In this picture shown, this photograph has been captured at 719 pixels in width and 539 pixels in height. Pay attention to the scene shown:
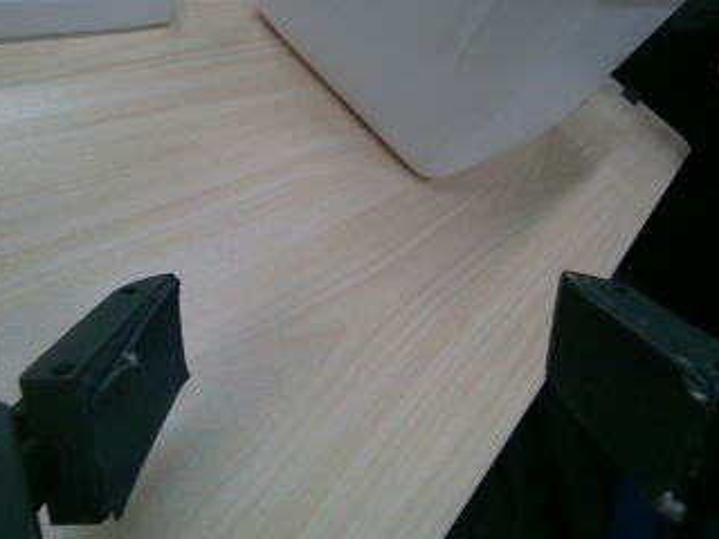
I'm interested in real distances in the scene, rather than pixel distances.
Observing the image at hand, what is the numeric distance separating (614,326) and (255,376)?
4.80 inches

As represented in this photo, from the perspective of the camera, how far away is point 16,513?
4.8 cm

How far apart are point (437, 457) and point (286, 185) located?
13.7 centimetres

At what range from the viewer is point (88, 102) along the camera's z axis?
7.99 inches

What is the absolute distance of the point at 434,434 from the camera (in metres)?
0.195

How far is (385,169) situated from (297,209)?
0.073m

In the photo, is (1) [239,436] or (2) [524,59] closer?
(1) [239,436]

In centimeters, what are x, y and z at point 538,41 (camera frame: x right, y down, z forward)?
(7.5, -9.6, 21.1)

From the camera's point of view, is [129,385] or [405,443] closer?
[129,385]

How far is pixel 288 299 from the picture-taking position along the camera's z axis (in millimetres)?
197

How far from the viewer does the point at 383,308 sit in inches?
8.66

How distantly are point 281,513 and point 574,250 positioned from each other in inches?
10.00

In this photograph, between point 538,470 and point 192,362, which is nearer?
point 192,362

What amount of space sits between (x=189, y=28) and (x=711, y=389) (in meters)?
0.288

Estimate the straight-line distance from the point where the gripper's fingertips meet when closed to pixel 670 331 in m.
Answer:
0.059

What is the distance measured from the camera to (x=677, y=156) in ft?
1.745

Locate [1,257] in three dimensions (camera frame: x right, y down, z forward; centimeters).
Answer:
(-11.7, -0.4, 15.0)

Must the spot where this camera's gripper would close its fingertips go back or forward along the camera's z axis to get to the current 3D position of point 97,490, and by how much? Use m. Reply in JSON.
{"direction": "back", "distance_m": 0.048}

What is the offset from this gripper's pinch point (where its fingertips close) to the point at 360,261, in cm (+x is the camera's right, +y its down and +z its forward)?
(0.0, -1.1, 11.5)

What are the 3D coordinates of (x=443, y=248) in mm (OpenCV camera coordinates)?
(44, -11, 265)

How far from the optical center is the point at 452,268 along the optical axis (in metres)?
0.259

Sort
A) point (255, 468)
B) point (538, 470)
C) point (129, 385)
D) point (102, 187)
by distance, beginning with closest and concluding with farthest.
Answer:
point (129, 385), point (255, 468), point (102, 187), point (538, 470)

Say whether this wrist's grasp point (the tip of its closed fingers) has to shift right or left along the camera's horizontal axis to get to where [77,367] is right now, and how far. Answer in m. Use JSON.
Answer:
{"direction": "left", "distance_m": 0.039}

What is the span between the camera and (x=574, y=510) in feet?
0.883

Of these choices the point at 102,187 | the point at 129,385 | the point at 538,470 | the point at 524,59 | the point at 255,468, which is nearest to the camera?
the point at 129,385

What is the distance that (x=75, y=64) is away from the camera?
211mm
